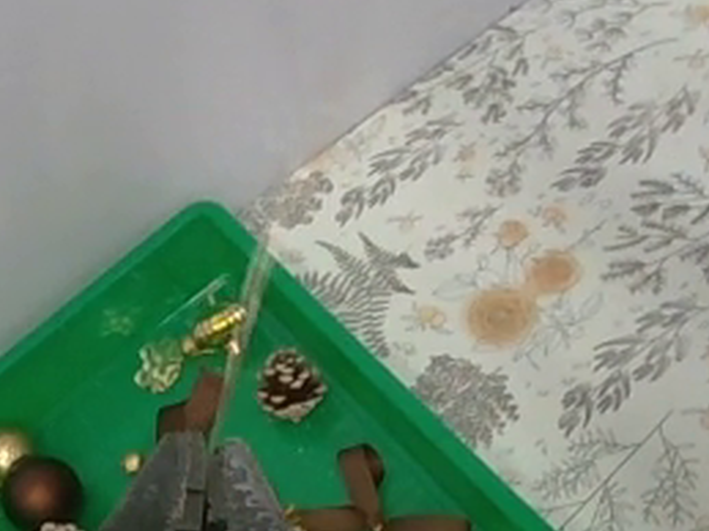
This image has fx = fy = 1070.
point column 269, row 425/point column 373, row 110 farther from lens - point column 373, row 110
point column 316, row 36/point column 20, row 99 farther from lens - point column 316, row 36
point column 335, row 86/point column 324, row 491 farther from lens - point column 335, row 86
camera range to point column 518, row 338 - 63.0 cm
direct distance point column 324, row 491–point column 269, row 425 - 5.5 cm
